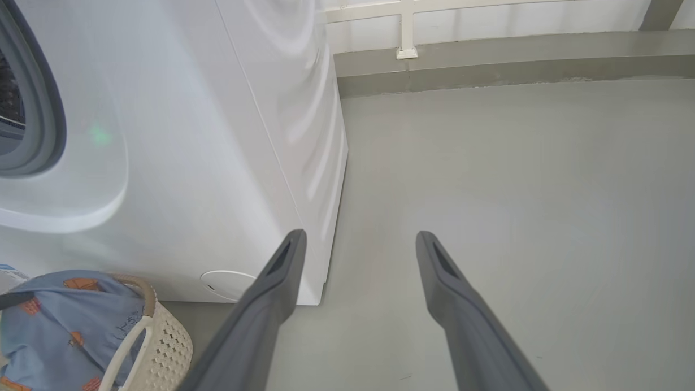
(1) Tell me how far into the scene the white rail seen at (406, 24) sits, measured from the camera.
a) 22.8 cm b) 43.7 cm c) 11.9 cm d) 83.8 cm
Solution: d) 83.8 cm
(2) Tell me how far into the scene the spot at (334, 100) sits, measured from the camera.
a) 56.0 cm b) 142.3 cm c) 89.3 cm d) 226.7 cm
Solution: a) 56.0 cm
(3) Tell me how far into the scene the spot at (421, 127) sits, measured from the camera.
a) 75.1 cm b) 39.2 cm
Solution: a) 75.1 cm
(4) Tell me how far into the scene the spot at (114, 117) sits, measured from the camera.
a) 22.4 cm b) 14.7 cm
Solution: a) 22.4 cm
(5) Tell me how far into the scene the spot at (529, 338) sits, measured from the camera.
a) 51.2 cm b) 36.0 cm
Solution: b) 36.0 cm
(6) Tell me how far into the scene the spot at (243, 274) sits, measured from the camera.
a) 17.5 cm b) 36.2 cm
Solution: b) 36.2 cm
